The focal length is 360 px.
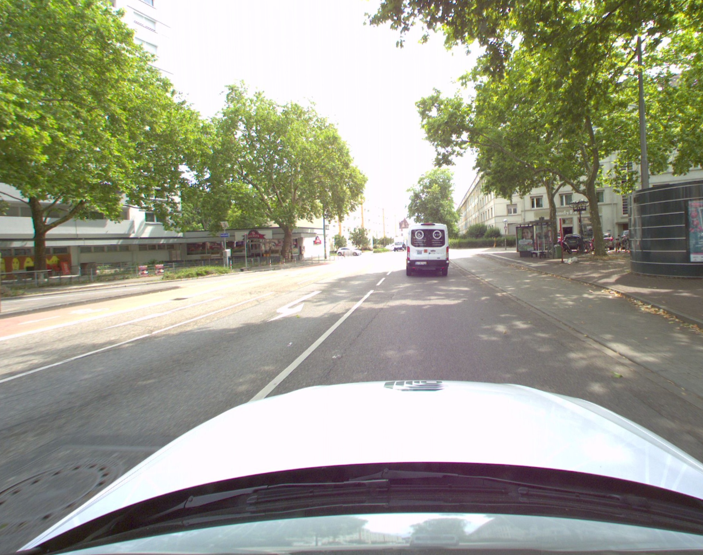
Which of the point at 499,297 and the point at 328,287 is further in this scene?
the point at 328,287

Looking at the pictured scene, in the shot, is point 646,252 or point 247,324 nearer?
point 247,324

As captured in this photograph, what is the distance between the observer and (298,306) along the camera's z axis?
9.77 meters

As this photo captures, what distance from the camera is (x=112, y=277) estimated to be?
99.3 ft

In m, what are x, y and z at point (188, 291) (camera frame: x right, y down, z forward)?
(-6.51, 0.50, 16.11)

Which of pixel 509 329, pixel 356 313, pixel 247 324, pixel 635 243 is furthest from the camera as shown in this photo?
pixel 635 243

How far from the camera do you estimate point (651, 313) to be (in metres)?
6.40

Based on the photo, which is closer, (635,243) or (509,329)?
(509,329)

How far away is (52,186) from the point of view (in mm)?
21998

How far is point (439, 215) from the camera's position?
69515 mm

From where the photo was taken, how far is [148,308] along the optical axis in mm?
12136

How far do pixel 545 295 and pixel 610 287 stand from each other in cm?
208

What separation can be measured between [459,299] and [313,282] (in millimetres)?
7489

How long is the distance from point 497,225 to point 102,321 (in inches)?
2112

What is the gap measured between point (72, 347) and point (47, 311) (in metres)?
6.61

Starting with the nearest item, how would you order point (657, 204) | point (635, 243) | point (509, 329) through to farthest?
point (509, 329) < point (657, 204) < point (635, 243)

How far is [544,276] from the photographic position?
44.2 ft

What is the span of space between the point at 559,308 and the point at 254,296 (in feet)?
30.5

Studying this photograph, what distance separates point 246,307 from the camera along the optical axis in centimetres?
1017

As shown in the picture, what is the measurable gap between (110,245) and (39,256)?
373 inches

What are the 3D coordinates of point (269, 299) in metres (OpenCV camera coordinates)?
(-2.35, 0.62, 11.47)

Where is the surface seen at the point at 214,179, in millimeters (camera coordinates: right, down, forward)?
(-14012, -10393, 39787)

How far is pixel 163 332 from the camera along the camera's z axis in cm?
780
